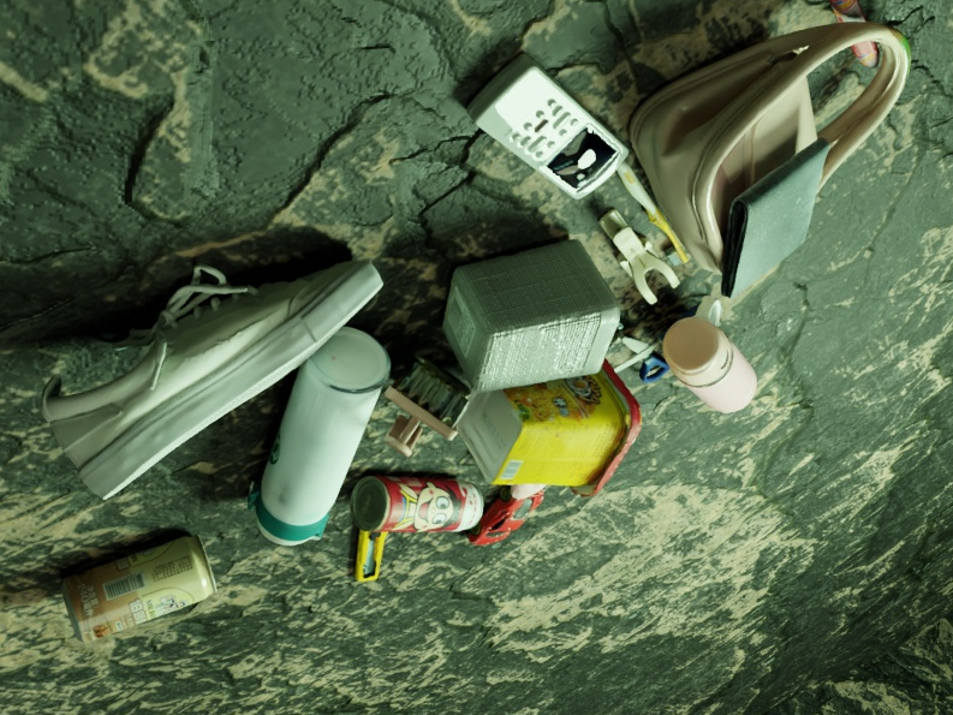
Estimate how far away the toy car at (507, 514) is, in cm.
123.7
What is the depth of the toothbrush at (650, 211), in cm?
94.1
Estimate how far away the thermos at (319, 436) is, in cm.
91.0
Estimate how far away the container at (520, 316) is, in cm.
90.1
